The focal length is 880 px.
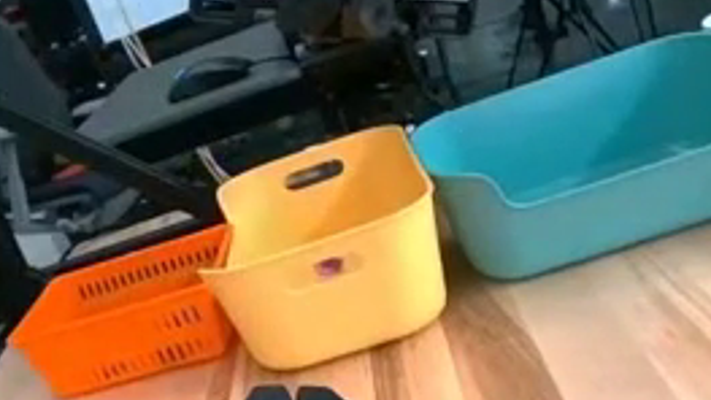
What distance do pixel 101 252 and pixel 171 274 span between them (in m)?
0.191

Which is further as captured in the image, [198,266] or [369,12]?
[198,266]

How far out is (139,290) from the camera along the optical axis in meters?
0.650

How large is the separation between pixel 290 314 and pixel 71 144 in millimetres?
331

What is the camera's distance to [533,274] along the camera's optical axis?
0.539m

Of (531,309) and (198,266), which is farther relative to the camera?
(198,266)

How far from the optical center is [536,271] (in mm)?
537

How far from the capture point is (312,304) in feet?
1.633

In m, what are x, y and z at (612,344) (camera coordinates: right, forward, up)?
(0.124, 0.451, -0.072)

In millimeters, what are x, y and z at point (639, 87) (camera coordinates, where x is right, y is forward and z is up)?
(188, 639, 74)

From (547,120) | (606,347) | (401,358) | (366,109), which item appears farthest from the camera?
(366,109)

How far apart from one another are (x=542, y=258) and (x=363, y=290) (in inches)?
4.33

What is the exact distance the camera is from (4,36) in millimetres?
2947

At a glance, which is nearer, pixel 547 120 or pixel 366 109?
pixel 547 120

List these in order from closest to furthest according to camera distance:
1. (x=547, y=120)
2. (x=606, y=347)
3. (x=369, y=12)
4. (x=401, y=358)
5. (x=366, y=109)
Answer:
(x=606, y=347), (x=401, y=358), (x=369, y=12), (x=547, y=120), (x=366, y=109)

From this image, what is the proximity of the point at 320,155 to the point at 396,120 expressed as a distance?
3.86 inches

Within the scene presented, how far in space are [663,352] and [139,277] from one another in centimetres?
37.5

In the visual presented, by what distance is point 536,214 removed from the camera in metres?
0.518

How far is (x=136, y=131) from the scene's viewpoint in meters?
1.159

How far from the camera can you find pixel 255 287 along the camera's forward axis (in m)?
0.490

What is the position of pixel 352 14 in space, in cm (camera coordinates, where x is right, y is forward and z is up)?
(-0.4, 55.0, 11.1)

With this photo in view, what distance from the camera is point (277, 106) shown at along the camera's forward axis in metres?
1.150

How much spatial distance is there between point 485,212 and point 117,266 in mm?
287
